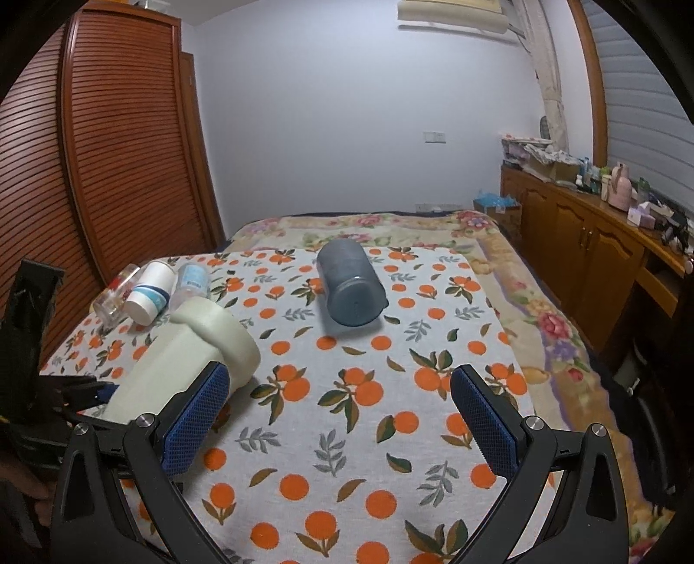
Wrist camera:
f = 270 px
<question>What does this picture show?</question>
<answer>A two-fingered gripper is held over a cloth printed with orange fruit, where several cups and cup-like containers are lying on their sides in a bedroom.</answer>
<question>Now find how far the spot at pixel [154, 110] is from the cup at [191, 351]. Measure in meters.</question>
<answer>It comes to 1.309 meters.</answer>
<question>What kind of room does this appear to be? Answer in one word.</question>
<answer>Bedroom</answer>
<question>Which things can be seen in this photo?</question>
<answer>There are a grey-blue container, a large cream container, a white cup with a blue band, clear cups, a fruit-print cloth, a louvered wooden wardrobe and a wooden cabinet.</answer>
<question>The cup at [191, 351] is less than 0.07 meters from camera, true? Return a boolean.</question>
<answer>false</answer>
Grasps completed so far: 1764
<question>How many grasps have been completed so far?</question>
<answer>So far, 1764 grasps have been completed.</answer>
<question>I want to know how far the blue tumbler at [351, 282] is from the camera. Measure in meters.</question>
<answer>The blue tumbler at [351, 282] sits about 0.266 meters away.</answer>
